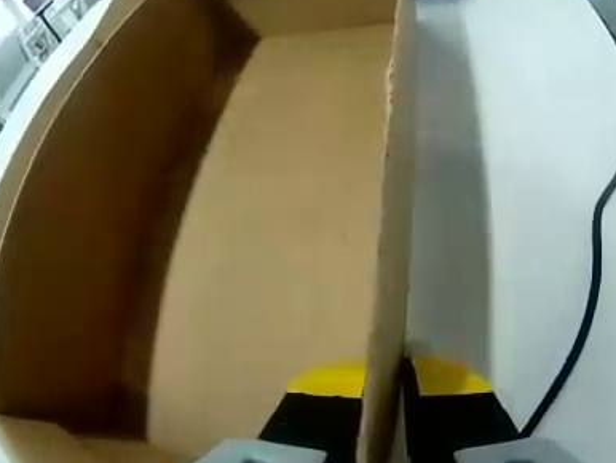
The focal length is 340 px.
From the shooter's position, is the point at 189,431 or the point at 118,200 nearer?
the point at 189,431

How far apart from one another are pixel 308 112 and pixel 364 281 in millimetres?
104

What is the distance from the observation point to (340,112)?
17.9cm

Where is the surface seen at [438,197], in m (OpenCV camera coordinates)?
(0.058, -0.015, 0.142)

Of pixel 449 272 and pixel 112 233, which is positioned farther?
pixel 112 233

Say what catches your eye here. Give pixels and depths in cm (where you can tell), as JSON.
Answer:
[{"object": "black cable", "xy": [597, 251]}, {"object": "open cardboard box", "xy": [252, 193], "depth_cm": 17.5}, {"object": "white table", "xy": [524, 142], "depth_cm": 13.7}]

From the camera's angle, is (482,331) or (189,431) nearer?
(482,331)

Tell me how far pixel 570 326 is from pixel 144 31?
0.269 meters

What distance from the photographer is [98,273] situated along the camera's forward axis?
0.160 meters

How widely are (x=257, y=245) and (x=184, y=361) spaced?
7.1cm

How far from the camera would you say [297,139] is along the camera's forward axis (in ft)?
0.590

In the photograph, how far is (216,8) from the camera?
0.206 m

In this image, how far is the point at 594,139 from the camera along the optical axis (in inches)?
4.86

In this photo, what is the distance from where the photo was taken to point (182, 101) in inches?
8.19

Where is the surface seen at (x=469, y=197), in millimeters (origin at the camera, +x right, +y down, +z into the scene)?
(72, -15, 137)

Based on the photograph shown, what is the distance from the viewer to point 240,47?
0.238 m

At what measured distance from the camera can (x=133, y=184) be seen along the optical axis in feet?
0.594

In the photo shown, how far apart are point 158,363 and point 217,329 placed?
1.81 inches
